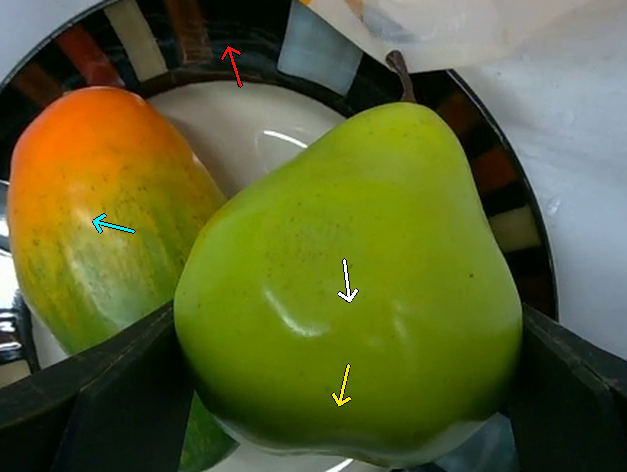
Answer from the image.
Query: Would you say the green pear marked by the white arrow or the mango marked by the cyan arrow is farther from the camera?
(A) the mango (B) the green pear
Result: A
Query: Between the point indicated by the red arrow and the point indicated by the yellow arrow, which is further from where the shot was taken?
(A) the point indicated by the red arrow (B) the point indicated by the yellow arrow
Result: A
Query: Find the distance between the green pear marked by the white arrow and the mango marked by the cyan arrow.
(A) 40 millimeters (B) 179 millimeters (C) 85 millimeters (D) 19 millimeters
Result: C
